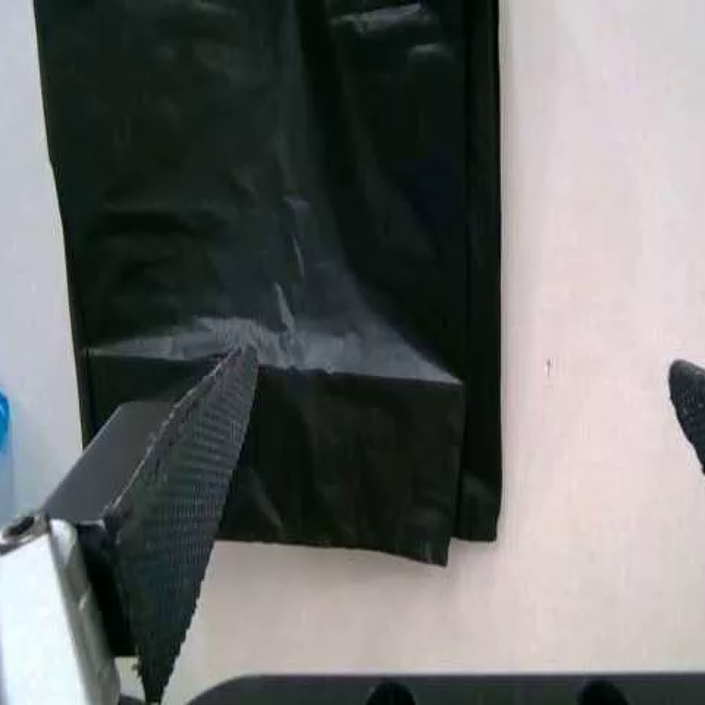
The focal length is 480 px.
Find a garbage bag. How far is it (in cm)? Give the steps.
Location: (278, 168)
Edges: (69, 282), (498, 282)
Span in the image = 498 − 69 = 429 px
True span ≈ 33.8 cm
Distance from the camera = focal length × true span / span in the image = 480 × 33.8 / 429 = 37.8 cm
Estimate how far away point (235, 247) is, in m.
0.381
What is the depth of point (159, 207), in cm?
37.1
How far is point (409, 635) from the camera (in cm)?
49.3
